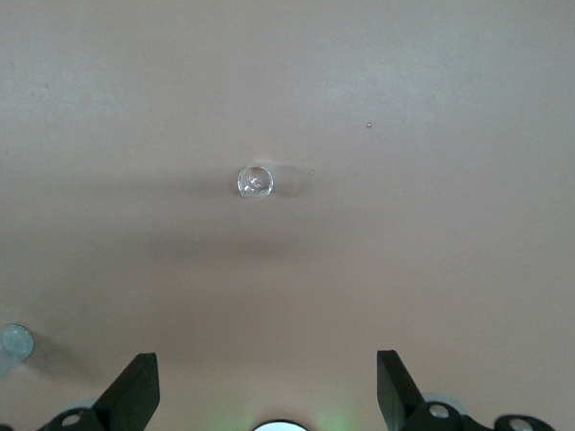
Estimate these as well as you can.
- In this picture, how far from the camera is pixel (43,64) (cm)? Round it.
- 58 cm.
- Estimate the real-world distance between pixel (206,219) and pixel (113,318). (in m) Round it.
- roughly 0.26 m
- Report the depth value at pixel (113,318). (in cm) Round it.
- 68 cm, roughly.
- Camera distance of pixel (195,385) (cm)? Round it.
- Its depth is about 70 cm.
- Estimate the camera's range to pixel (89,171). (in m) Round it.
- Its depth is about 0.62 m.
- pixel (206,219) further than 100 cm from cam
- no
